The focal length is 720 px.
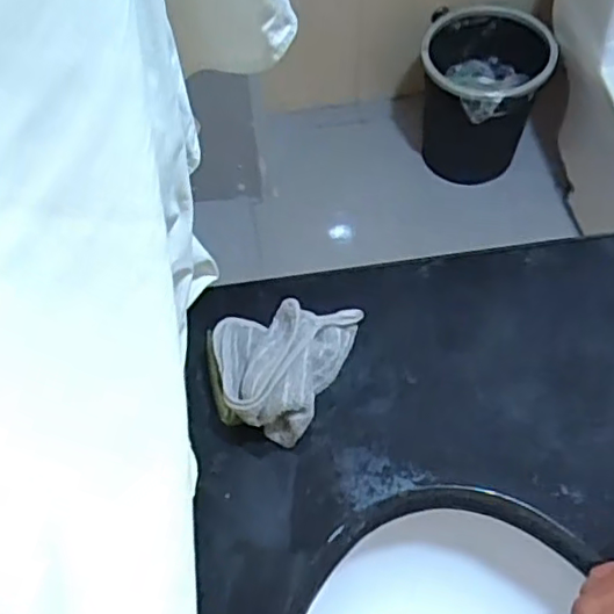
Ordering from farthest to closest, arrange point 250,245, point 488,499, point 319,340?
point 250,245 → point 319,340 → point 488,499

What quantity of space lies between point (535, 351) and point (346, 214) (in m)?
1.329

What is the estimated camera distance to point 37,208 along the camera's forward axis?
16.3cm

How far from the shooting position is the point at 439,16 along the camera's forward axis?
68.34 inches

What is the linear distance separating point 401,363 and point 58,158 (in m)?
0.489

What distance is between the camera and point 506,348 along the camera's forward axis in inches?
24.60

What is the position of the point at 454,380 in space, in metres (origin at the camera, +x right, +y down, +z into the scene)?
(0.126, 0.063, 0.613)

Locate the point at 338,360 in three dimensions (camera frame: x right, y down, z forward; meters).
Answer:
(0.027, 0.046, 0.613)

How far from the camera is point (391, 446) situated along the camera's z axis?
588 mm

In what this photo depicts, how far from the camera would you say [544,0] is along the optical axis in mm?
1681

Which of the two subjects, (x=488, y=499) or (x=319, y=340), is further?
(x=319, y=340)

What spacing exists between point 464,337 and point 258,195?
3.991 ft

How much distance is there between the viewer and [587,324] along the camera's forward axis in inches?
25.11

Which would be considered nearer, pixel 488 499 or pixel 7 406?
pixel 7 406

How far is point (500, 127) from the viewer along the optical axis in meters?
1.687

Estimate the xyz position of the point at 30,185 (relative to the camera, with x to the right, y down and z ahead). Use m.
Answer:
(-0.062, -0.027, 0.160)

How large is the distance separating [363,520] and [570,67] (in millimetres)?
1283

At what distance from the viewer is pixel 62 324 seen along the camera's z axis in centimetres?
17.1

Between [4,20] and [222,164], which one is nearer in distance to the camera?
[4,20]

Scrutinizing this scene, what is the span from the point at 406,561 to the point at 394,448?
0.436 ft

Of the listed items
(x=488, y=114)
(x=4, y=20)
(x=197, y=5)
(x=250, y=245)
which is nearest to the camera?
(x=4, y=20)

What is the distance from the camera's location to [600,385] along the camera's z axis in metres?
0.612

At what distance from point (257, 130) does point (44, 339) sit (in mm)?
1536
